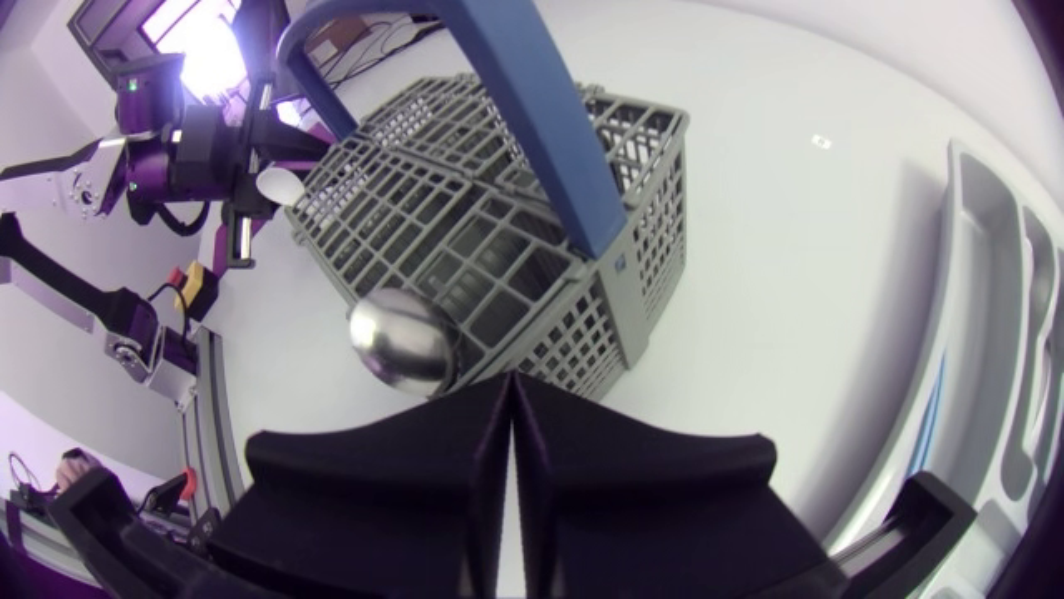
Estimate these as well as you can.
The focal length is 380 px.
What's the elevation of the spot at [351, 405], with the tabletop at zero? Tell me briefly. Its height is 0.000 m.
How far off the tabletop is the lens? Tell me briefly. The camera is at 0.216 m.
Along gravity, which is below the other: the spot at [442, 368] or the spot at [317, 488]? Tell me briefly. It's the spot at [442, 368].
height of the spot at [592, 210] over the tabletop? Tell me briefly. Its height is 0.134 m.
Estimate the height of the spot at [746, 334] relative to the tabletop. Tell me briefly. It's 0.000 m up.
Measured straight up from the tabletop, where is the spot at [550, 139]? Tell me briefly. It's 0.160 m up.
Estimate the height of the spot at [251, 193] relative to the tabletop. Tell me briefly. Its height is 0.144 m.
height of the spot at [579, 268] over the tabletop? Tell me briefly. It's 0.124 m up.
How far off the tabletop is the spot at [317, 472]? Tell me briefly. Its height is 0.183 m.
